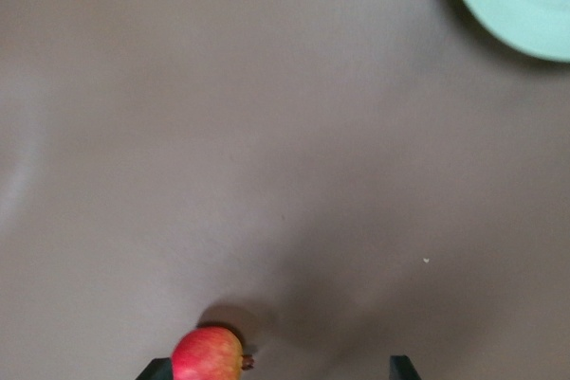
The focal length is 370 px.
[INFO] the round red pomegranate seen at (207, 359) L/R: left
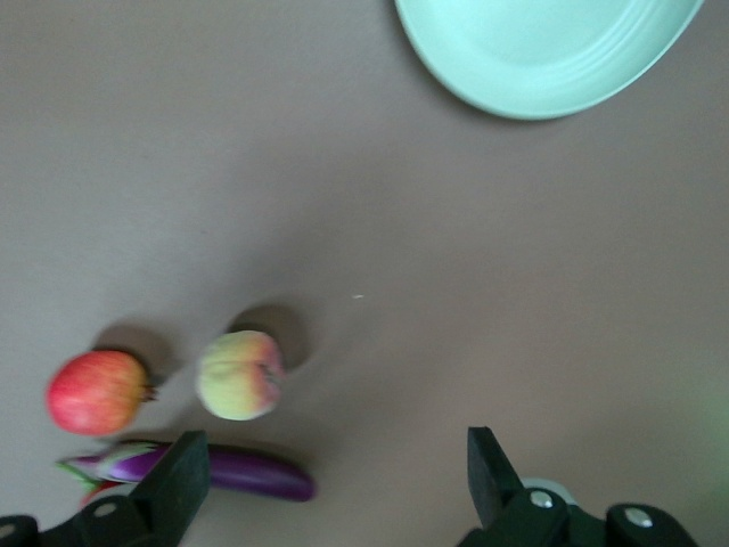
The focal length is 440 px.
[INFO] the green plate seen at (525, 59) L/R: right
